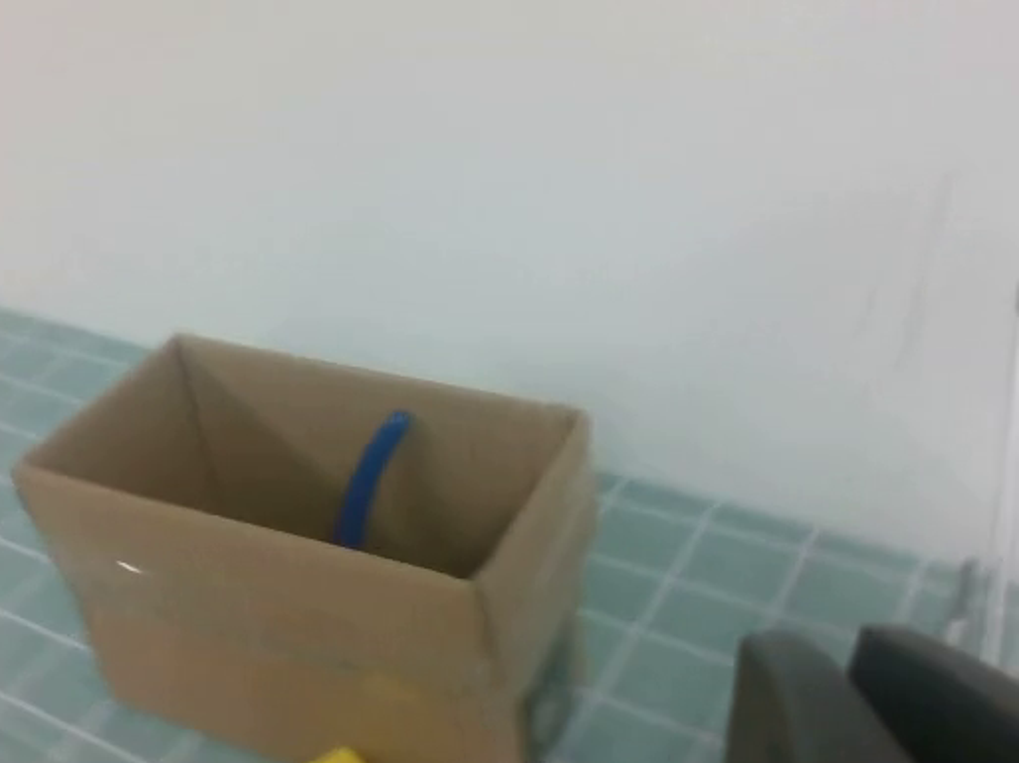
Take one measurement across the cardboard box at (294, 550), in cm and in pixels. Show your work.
Real span ≈ 18.0 cm
Edge pixels: (254, 748), (332, 366)
Apparent span = sqrt((332 - 254)^2 + (748 - 366)^2) = 390 px
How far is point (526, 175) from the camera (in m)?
0.593
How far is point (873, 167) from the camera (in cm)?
50.9
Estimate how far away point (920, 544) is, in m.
0.593
